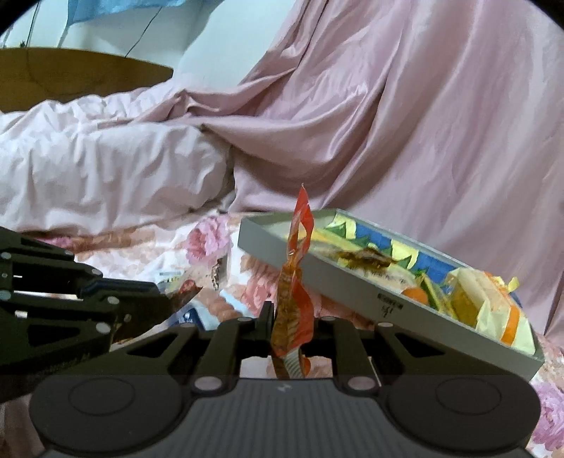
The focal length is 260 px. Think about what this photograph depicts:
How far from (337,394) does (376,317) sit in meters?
0.18

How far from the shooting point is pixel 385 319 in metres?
0.20

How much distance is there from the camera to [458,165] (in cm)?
43.3

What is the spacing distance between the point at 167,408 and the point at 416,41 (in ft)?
2.03

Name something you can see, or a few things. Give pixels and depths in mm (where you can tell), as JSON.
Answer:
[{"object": "pale pink quilt", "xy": [106, 169], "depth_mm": 301}, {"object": "brownish clear packet", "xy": [218, 304]}, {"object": "grey open box", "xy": [338, 280], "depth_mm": 225}, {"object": "wooden headboard", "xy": [71, 74]}]

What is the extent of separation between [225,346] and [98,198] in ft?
1.14

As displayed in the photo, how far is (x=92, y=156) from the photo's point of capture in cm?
28.0

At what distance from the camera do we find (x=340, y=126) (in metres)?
0.46

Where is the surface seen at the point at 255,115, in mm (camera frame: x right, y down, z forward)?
(-71, -311, 572)

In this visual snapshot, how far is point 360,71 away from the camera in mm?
476

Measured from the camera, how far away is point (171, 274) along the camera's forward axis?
0.31 metres

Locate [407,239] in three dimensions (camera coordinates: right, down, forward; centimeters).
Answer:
(21.0, -1.0, 41.6)

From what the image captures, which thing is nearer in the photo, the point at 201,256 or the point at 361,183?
the point at 201,256

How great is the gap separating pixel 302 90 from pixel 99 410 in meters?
0.62

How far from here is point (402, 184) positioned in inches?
20.42

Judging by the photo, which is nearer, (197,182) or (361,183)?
(197,182)

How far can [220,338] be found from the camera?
0.08m

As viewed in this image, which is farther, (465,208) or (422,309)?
(465,208)
